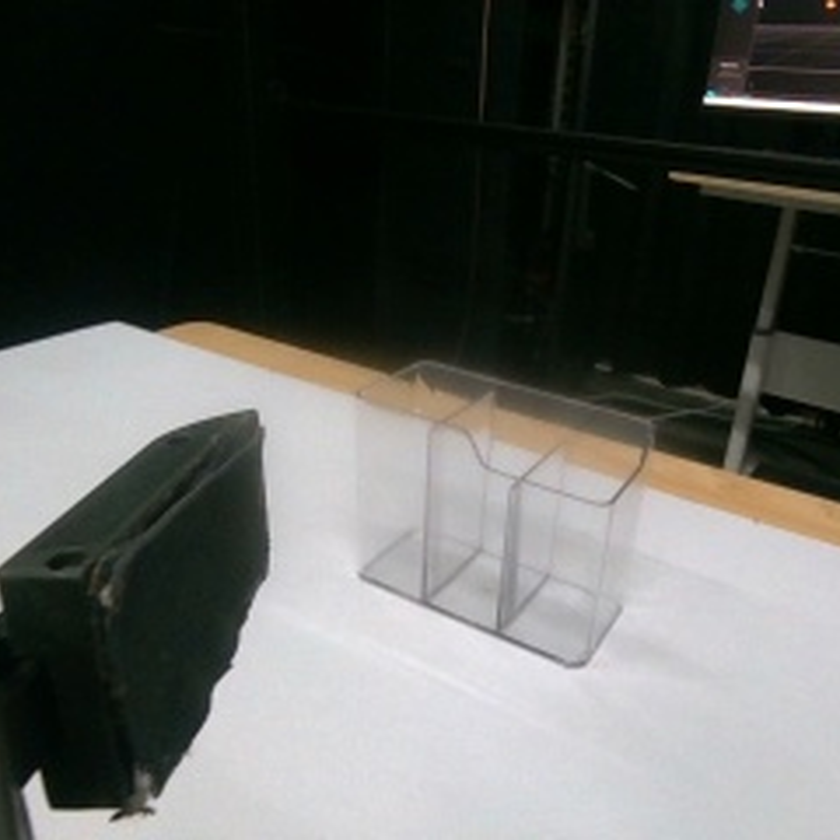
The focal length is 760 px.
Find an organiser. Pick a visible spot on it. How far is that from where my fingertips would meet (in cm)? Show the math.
Where the fingertips would meet: pixel (555, 463), depth ~ 11.2 cm
Organiser: pixel (484, 558), depth ~ 34.5 cm
Forward = object depth - fingertip depth = 34.5 - 11.2 = 23.3 cm
Right of the fingertips ~ -1.4 cm
Down from the fingertips ~ 5.7 cm
Distance = sqrt(forward**2 + right**2 + down**2) = sqrt(23.3**2 + (-1.4)**2 + 5.7**2) = 24.0 cm
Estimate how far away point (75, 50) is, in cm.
123.2
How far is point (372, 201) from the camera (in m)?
1.664
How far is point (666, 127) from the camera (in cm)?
201.4
